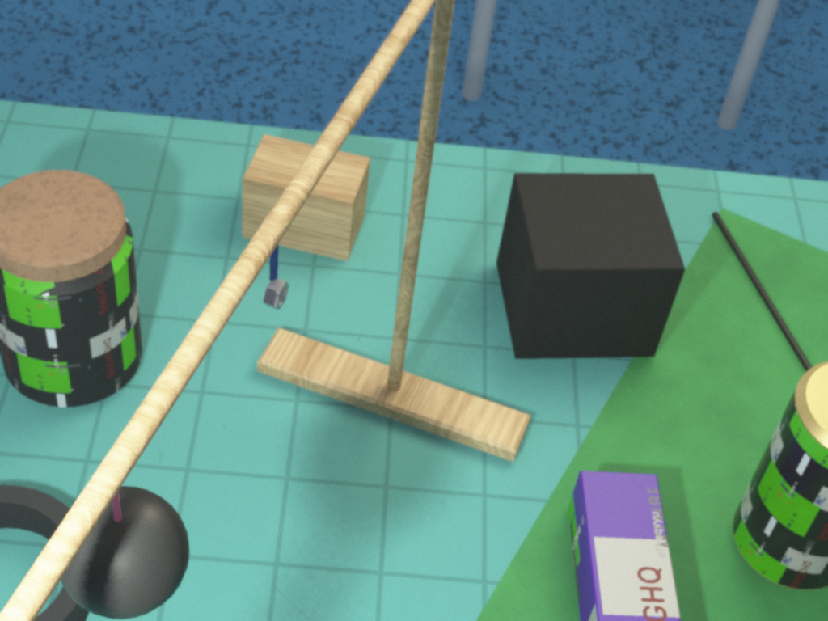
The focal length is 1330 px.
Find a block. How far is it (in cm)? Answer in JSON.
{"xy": [323, 209], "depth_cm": 82.6}
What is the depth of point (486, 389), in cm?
79.4
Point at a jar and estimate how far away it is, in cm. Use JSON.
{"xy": [67, 289], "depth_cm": 68.2}
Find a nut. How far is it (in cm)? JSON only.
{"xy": [276, 293], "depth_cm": 45.8}
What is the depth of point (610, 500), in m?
0.701
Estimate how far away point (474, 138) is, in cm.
188.3
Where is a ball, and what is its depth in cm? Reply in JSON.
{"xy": [130, 558], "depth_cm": 38.5}
